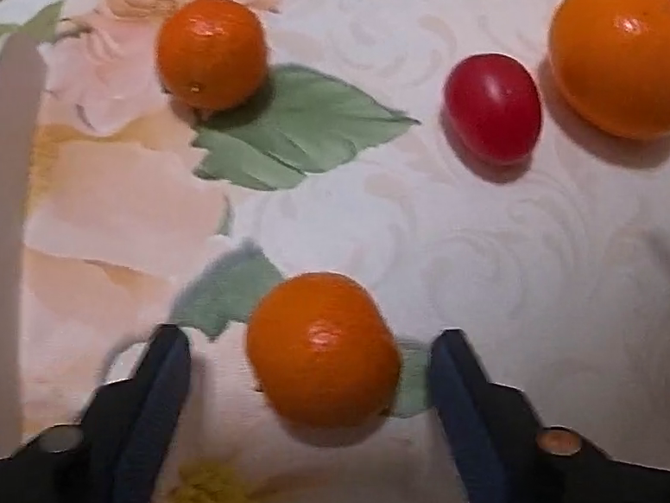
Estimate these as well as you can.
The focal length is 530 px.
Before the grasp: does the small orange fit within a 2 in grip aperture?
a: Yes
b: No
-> a
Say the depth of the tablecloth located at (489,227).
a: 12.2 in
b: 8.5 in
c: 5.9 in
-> c
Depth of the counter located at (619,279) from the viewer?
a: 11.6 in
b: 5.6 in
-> b
